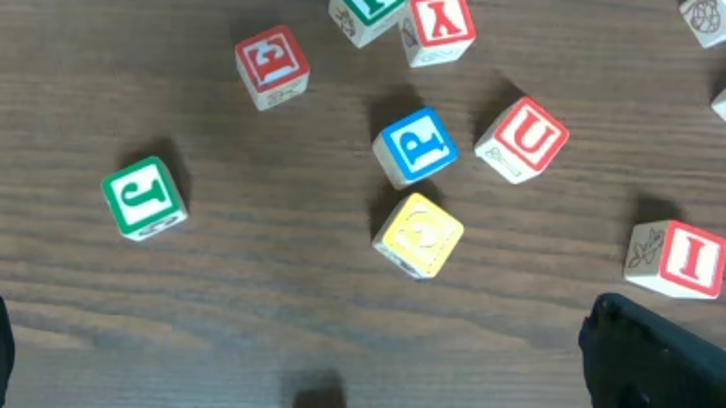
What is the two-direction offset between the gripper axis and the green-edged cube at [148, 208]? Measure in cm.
Move the gripper 6.8 cm left and 9.0 cm down.
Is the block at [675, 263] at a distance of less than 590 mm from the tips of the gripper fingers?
yes
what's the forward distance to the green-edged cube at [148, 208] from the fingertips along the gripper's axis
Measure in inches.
Roughly 6.4 in.
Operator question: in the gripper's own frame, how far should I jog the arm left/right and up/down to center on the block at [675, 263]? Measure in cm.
To line the gripper up with the block at [675, 263] in its own frame, it should move 18.6 cm right and 11.6 cm down.
